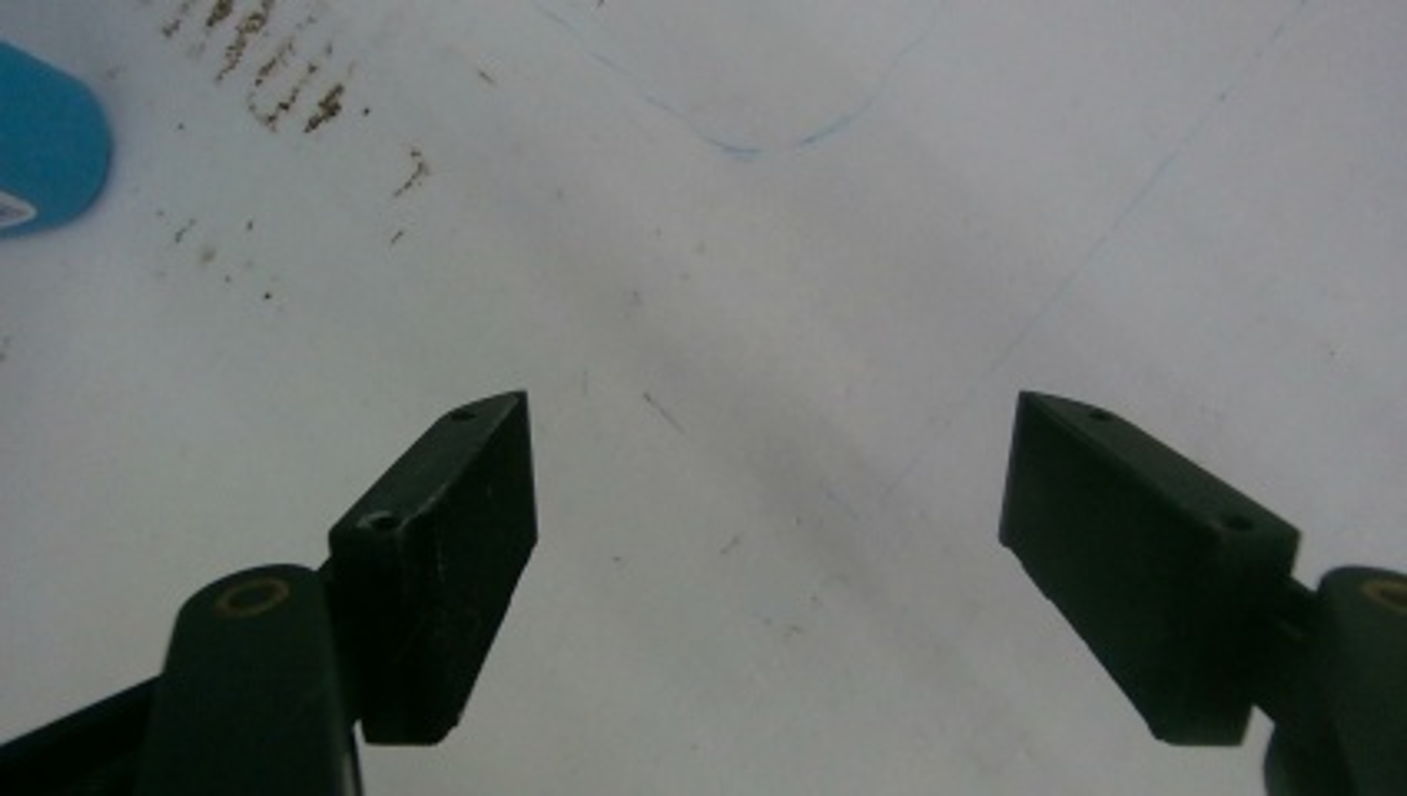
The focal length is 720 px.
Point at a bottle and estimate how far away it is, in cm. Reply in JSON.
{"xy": [48, 137], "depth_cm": 18.9}
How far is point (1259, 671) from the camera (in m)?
0.07
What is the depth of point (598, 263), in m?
0.20
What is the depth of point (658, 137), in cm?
19.7
